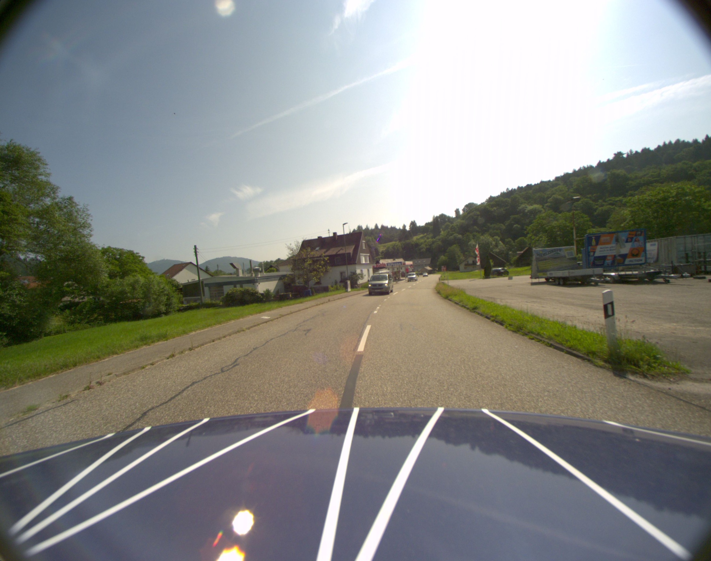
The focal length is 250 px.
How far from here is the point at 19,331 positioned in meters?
21.8

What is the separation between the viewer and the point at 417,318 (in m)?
9.93

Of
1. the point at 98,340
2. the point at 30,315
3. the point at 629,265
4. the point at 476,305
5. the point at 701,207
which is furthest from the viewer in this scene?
the point at 701,207

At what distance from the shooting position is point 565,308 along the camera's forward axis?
10.2 m

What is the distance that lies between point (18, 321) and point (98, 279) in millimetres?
5790

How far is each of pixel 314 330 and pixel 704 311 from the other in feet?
40.0

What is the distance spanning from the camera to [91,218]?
27.8 metres

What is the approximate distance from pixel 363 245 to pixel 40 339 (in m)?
40.5

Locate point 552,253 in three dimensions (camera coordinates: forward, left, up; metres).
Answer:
(21.30, -16.72, 2.56)

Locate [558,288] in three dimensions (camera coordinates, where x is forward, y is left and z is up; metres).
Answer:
(16.90, -13.63, -0.35)

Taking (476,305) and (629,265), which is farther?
(629,265)

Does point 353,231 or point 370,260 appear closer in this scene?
point 353,231

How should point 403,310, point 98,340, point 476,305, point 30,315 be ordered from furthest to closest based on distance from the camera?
point 30,315 → point 98,340 → point 403,310 → point 476,305

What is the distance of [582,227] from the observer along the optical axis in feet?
221

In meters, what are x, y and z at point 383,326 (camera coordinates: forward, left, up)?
(8.53, -0.90, -1.49)

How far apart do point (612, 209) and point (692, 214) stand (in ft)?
58.5

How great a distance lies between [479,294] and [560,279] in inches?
232

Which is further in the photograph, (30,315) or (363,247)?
(363,247)

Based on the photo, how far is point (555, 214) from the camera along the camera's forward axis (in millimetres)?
72593

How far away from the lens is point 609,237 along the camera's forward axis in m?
20.1

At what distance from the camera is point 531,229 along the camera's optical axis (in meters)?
75.8

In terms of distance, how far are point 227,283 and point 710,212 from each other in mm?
78169

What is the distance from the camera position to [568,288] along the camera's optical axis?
54.0 feet
